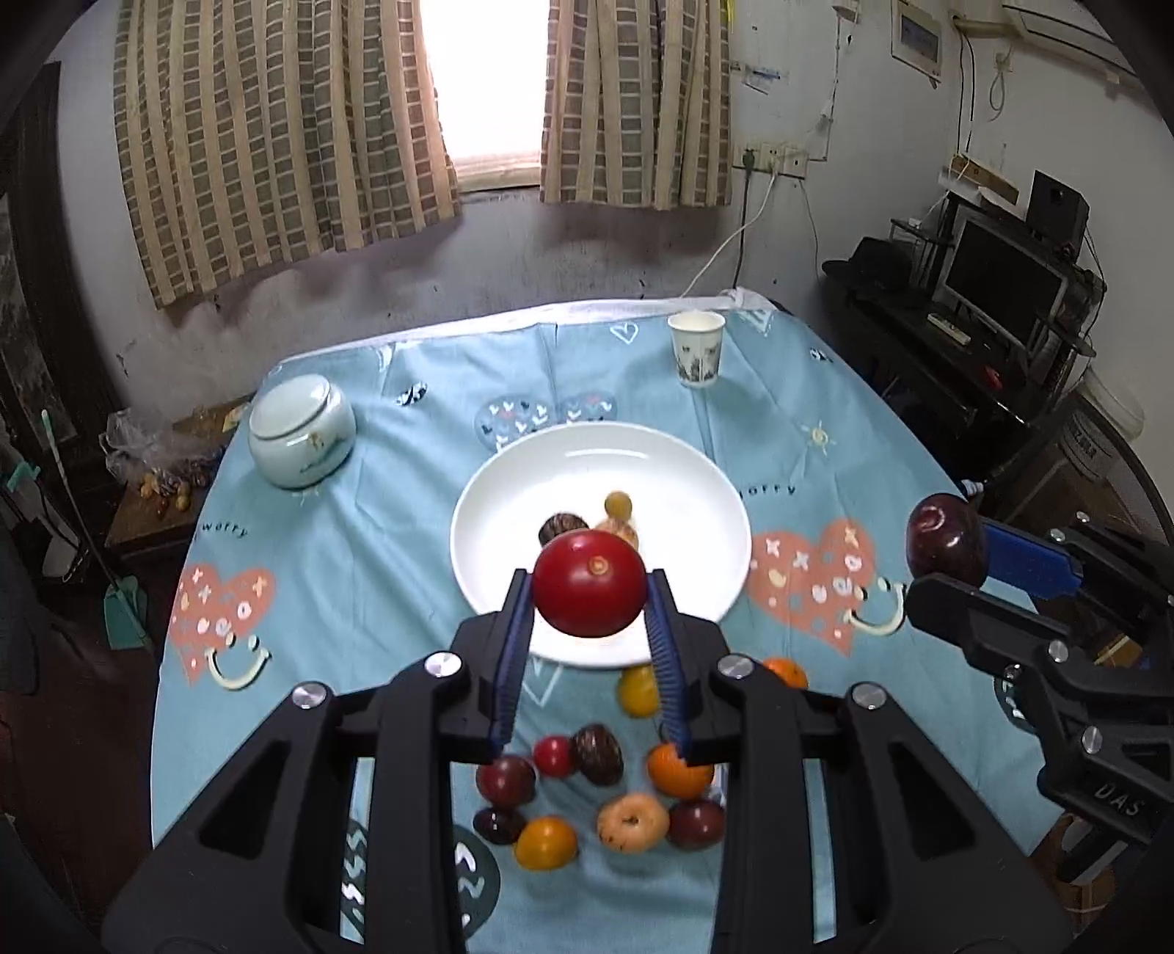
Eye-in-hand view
- Would recording the width of the red tomato at pixel (588, 577) in place of the width of the paper cup underestimate or overestimate the true width of the paper cup?
- underestimate
- If a camera held a short fixed distance away must tile images to capture a whole object, which of the paper cup or the red tomato at pixel (588, 577) would need more tiles?
- the paper cup
